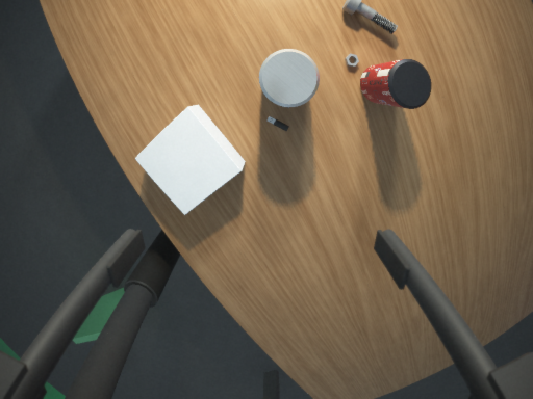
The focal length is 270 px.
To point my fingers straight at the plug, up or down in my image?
up
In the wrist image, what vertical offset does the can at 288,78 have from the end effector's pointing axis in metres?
0.081 up
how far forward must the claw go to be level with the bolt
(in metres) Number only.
0.318
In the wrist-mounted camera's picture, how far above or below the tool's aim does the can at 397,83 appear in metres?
0.084 up
